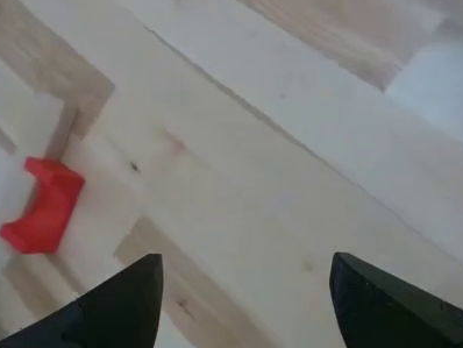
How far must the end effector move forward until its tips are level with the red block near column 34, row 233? I'd say 5.7in.
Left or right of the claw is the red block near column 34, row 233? Easy: left.
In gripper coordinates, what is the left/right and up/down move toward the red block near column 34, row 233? It's 5.4in to the left and 2.1in down.
